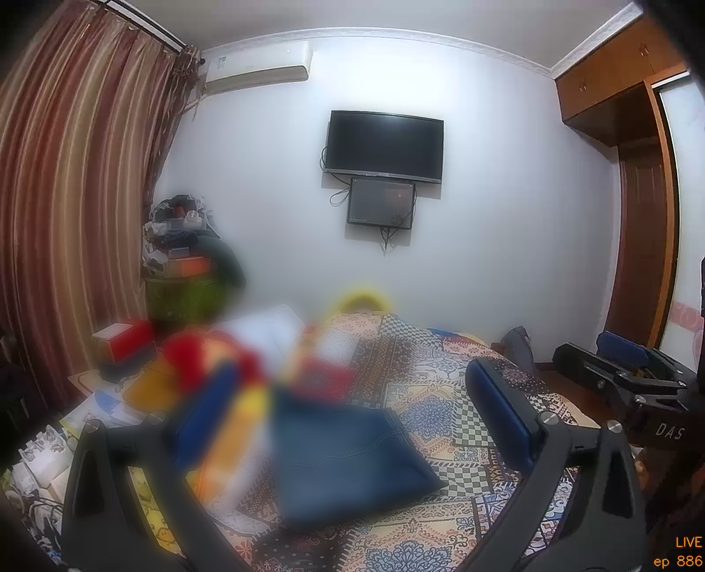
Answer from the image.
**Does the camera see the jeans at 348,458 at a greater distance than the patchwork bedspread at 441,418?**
No.

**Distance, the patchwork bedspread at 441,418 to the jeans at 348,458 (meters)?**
0.24 meters.

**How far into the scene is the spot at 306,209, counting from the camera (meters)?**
1.75 meters.

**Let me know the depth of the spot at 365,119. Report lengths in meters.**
1.54 meters.

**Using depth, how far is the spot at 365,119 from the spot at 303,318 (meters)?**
1.43 meters.

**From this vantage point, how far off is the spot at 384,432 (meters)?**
0.42 meters.

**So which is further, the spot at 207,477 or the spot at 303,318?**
The spot at 303,318.

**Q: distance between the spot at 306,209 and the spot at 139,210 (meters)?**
1.21 meters.

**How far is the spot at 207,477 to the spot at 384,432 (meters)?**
0.32 meters.

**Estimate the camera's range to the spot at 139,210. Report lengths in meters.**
1.36 meters.

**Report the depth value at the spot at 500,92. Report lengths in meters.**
1.45 meters.

